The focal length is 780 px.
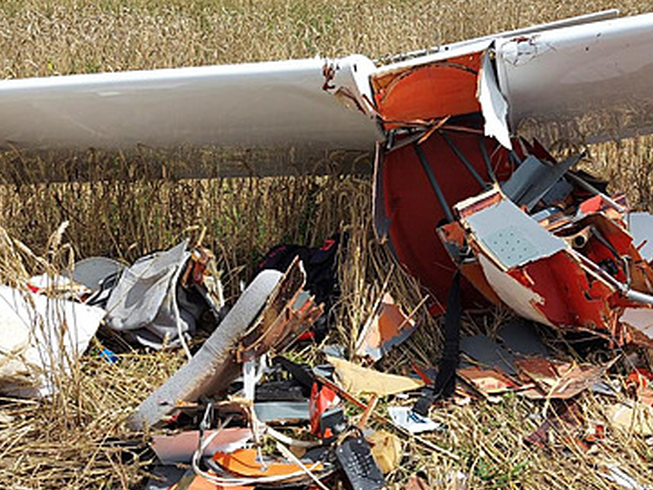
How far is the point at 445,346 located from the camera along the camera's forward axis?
3.12 meters

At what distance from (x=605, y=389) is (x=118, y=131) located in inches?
88.1

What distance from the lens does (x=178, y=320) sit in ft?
10.3

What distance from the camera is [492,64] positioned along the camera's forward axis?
3008mm

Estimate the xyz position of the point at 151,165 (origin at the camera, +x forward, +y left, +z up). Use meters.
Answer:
(3.69, 0.82, 0.37)

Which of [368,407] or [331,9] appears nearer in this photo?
[368,407]

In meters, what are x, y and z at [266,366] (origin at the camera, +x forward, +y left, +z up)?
(3.06, 0.23, -0.47)

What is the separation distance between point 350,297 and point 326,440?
84 cm

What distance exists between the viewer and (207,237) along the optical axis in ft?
12.4

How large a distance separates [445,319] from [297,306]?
75 cm

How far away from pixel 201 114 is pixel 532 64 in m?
1.31

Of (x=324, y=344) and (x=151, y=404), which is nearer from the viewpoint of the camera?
(x=151, y=404)

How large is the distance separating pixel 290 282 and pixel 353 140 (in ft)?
3.06

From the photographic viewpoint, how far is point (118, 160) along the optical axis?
3.63m

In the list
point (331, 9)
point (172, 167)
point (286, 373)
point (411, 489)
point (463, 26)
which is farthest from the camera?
point (331, 9)

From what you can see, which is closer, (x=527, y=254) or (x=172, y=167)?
(x=527, y=254)

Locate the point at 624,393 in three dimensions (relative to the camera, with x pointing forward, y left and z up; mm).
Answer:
(2994, -1149, -571)

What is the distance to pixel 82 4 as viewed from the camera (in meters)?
10.6

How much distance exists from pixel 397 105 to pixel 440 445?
1.33 metres

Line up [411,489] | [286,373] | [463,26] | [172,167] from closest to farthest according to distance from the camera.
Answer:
[411,489] → [286,373] → [172,167] → [463,26]

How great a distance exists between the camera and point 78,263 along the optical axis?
377 centimetres

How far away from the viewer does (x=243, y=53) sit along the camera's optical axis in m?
6.47

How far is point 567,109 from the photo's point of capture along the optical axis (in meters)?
3.35
